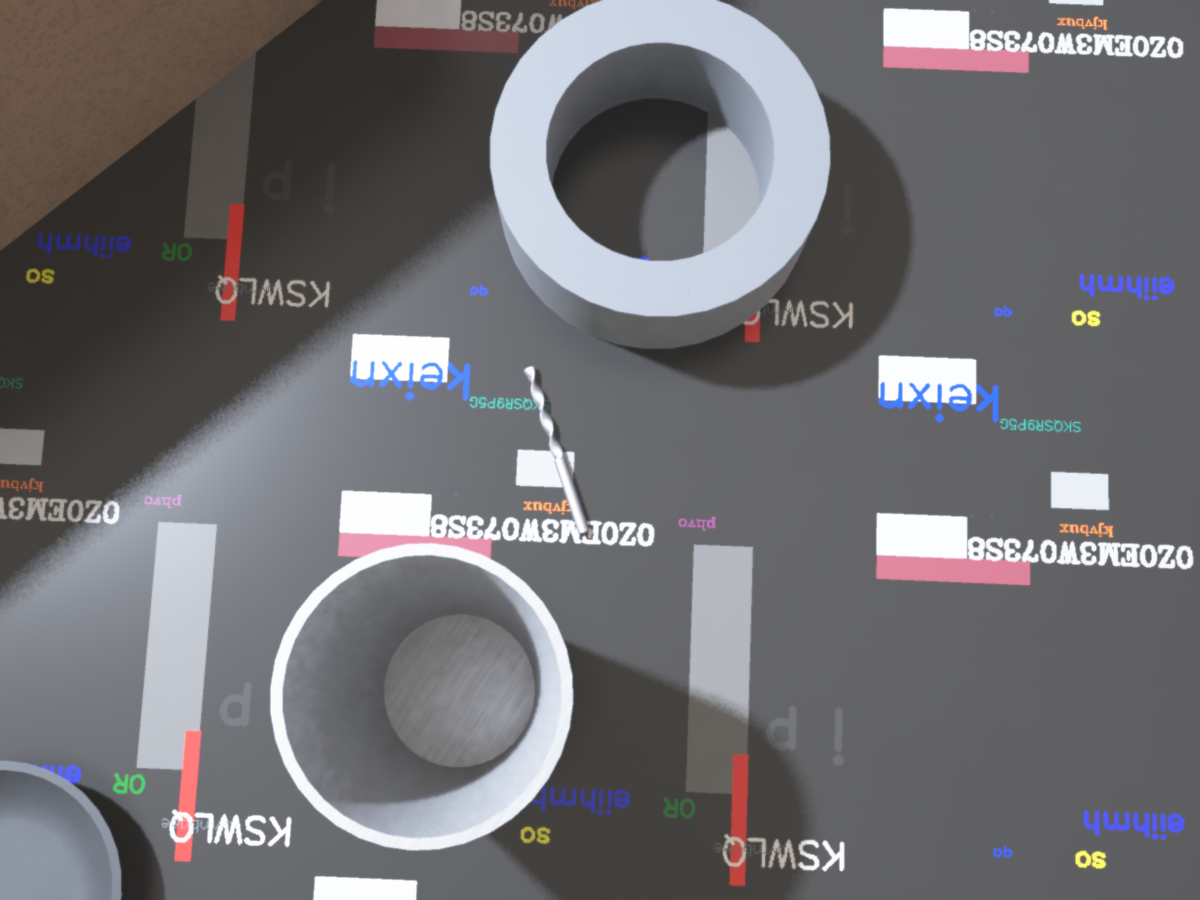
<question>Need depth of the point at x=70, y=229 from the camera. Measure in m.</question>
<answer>Approximately 0.528 metres.</answer>
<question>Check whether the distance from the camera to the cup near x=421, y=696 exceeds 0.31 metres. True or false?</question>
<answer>true</answer>
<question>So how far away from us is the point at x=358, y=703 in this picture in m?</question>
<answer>It's roughly 0.468 metres from the lens.</answer>
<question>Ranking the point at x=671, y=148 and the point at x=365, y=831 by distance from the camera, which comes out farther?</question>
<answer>The point at x=671, y=148 is the more distant one.</answer>
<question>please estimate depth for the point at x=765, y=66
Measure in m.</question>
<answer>About 0.486 metres from the camera.</answer>
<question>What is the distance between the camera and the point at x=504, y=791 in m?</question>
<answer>Estimated at 0.419 metres.</answer>
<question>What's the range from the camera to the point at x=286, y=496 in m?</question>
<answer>Roughly 0.513 metres.</answer>
